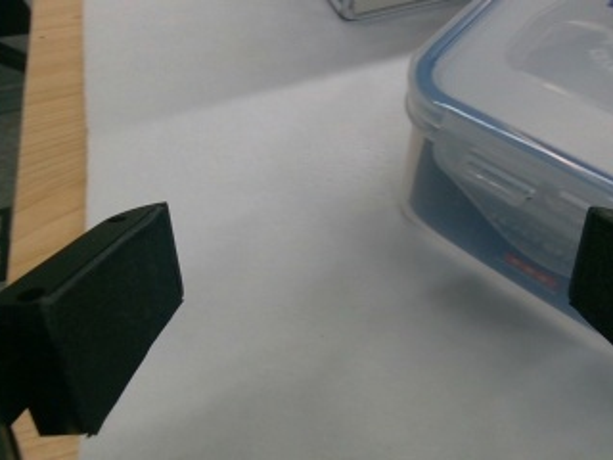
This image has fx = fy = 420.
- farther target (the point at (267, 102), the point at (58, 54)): point at (58, 54)
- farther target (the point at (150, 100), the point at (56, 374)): point at (150, 100)
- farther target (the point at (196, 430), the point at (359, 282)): point at (359, 282)
